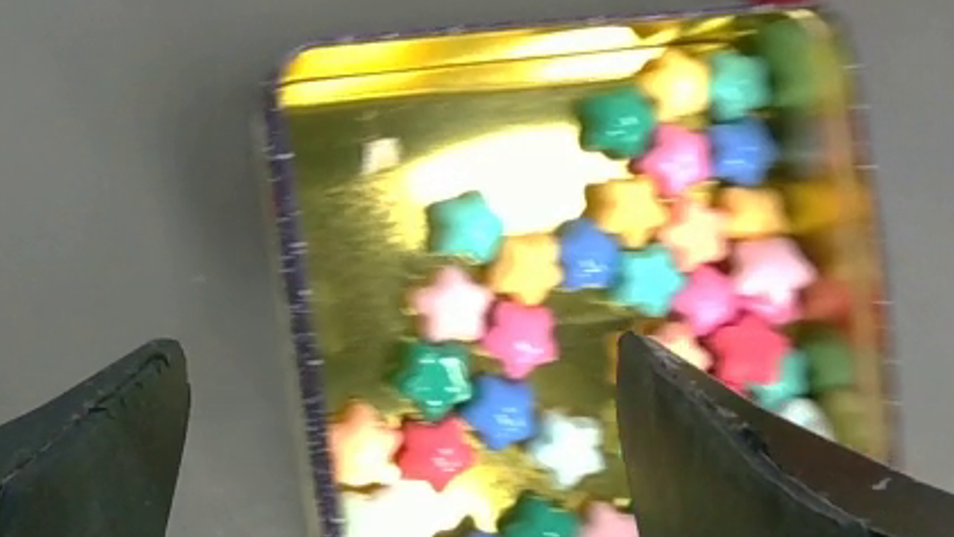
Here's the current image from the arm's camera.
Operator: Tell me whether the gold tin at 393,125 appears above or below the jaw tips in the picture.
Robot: above
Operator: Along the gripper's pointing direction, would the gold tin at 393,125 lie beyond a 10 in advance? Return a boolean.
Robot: false
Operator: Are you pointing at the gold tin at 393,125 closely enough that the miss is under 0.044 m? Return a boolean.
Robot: false
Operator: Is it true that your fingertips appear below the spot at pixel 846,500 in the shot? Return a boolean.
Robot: false
